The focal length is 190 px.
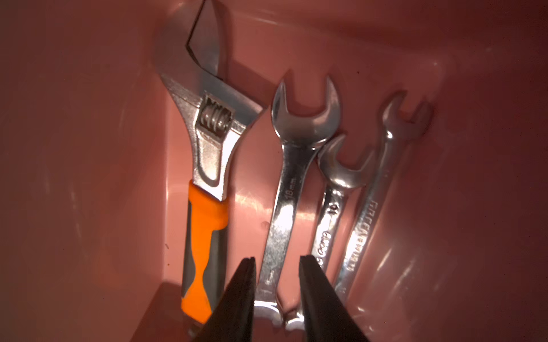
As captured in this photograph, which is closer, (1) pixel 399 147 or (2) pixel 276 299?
(1) pixel 399 147

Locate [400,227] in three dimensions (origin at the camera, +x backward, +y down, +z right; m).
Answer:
(-0.106, 0.031, 0.071)

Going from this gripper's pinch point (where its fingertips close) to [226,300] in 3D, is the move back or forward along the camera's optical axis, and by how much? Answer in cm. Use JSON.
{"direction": "back", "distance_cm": 2.9}

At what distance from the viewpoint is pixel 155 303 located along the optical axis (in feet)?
0.436

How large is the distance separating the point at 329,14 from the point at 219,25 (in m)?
0.050

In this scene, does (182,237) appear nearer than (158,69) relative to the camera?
No

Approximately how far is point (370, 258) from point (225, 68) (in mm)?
132

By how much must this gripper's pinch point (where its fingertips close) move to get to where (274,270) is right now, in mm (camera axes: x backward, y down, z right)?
(-34, 13, -4)

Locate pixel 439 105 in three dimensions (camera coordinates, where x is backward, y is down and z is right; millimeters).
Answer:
(-91, -28, 80)

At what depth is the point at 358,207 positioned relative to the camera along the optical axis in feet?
0.371

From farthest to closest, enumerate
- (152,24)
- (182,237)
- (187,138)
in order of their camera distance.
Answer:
(182,237), (187,138), (152,24)

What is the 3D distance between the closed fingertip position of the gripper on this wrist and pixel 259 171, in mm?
53

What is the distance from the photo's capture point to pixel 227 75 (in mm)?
96

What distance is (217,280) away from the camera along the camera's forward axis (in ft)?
0.390

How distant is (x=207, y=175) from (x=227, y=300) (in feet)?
0.180

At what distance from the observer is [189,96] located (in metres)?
0.088

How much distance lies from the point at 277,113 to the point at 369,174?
0.059m

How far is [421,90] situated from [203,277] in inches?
5.95

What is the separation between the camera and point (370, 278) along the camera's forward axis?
12.1cm

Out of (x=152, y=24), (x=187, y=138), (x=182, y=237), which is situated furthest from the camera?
(x=182, y=237)

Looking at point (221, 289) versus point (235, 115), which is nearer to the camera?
point (235, 115)

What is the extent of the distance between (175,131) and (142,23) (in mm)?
46

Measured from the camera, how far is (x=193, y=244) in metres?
0.110

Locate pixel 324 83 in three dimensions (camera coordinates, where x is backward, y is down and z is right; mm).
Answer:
(-95, -38, 26)

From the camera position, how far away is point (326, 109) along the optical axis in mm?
98

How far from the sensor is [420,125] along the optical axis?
9.6cm

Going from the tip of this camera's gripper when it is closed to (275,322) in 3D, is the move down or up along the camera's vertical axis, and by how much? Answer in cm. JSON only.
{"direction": "down", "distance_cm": 5.5}
